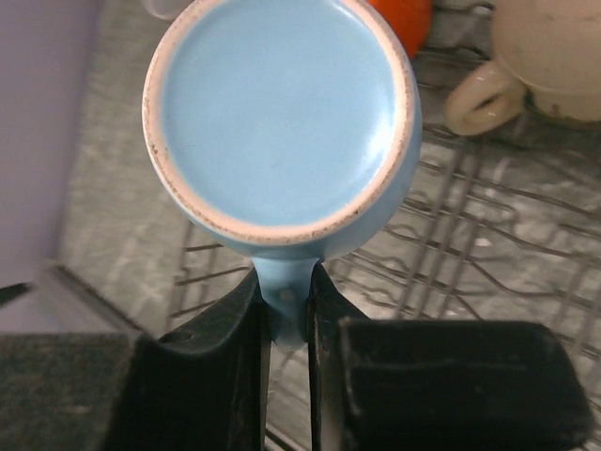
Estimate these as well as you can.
Measured from the camera, the spot at pixel x=380, y=178 is 8 cm away.
The distance separating the spot at pixel x=285, y=43 and the spot at pixel x=550, y=164 is roughly 24 cm.
The estimated depth of the spot at pixel x=139, y=228 from the camera is 45 cm.
As the crow flies, the spot at pixel x=139, y=228 to the spot at pixel x=339, y=244 is 42 cm.
The spot at pixel x=550, y=164 and the spot at pixel x=503, y=21 differ in depth, and the closer of them is the spot at pixel x=503, y=21.
